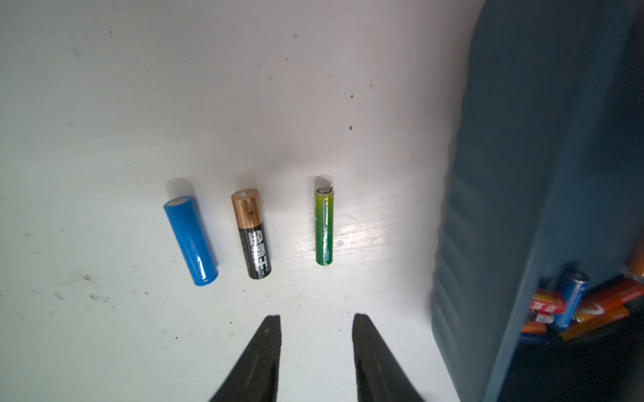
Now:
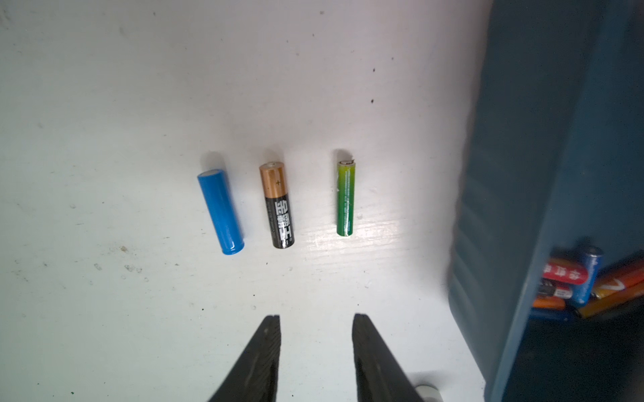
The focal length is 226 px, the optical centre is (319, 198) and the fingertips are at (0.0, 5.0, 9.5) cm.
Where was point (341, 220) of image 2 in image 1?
[320, 249]
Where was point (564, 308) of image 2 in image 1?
[545, 332]
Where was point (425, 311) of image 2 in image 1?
[409, 335]
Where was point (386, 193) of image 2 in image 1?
[367, 220]
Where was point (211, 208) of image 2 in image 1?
[180, 239]
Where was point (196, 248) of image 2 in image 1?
[166, 276]
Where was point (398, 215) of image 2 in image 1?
[379, 241]
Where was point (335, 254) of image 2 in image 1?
[315, 280]
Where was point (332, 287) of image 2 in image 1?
[313, 314]
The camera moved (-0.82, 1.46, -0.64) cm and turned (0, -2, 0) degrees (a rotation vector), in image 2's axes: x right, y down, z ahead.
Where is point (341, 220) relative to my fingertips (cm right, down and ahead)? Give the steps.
Same point in image 1: (320, 249)
Lens distortion: small
With the camera's turn undone = (320, 249) rotated by (0, 2, 0) degrees = (328, 249)
Disparity in y = 249 − 220 = 29 px
Pixels from centre = 249 − 198 = 51 px
Depth = (focal length × move down − pixels from centre × move ahead) / disparity = (226 × 1.46 − 51 × (-0.64)) / 29 = (329.96 − (-32.64)) / 29 = 362.6 / 29 = 12.5 cm
Right of the camera = (x − centre x) × depth / focal length = (341 − 319) × 12.5 / 226 = 1.2 cm
Down from the camera = (y − centre y) × depth / focal length = (220 − 198) × 12.5 / 226 = 1.2 cm
Offset = (right, down, depth) − fingertips = (1.2, 1.2, 12.5) − (0.0, 5.0, 9.5) = (1.2, -3.8, 3.0) cm
Between the fingers? no
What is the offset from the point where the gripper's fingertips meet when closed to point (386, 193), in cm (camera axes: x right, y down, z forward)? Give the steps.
Same point in image 1: (367, 220)
Lens distortion: small
With the camera's turn undone = (367, 220) rotated by (0, 2, 0) degrees = (375, 220)
Disparity in y = 220 − 193 = 27 px
Pixels from centre = 220 − 198 = 22 px
Depth = (focal length × move down − pixels from centre × move ahead) / disparity = (226 × 1.46 − 22 × (-0.64)) / 27 = (329.96 − (-14.08)) / 27 = 344.04 / 27 = 12.7 cm
Right of the camera = (x − centre x) × depth / focal length = (386 − 319) × 12.7 / 226 = 3.8 cm
Down from the camera = (y − centre y) × depth / focal length = (193 − 198) × 12.7 / 226 = -0.3 cm
Offset = (right, down, depth) − fingertips = (3.8, -0.3, 12.7) − (0.0, 5.0, 9.5) = (3.8, -5.3, 3.2) cm
Between the fingers? no
